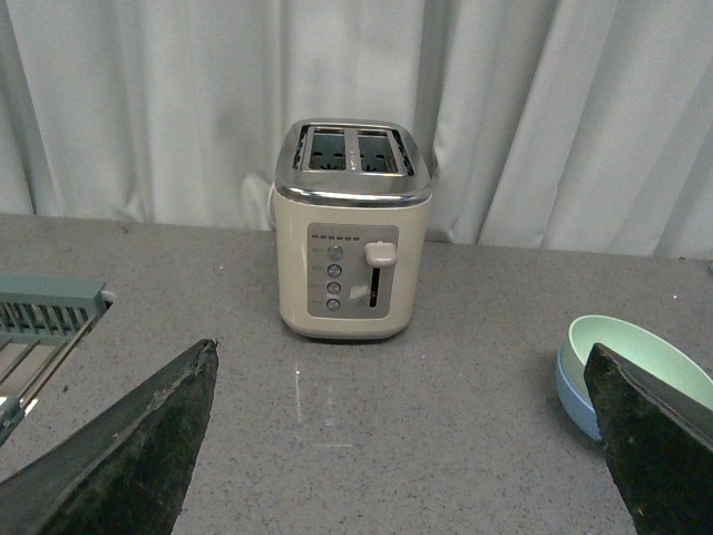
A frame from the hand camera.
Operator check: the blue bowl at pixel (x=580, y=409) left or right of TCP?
The answer is right.
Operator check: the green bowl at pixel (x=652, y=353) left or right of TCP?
The answer is right.
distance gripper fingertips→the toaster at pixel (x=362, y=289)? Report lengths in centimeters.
I'd put it at 34.0 centimeters.
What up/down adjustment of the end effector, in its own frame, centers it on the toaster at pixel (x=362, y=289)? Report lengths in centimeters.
Go 16.7 centimeters down.
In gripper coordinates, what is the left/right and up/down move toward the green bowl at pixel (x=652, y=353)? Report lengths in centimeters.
Move 27.2 centimeters right and 20.9 centimeters down.
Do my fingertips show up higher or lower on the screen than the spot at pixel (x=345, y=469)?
The fingertips are higher in the photo.
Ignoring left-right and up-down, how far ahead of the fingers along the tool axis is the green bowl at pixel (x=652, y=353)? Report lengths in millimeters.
246 millimeters forward.
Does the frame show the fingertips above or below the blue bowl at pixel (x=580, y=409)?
The fingertips appear above the blue bowl at pixel (x=580, y=409) in the frame.
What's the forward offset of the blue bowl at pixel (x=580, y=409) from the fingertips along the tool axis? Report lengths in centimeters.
About 19.1 centimeters, forward only.
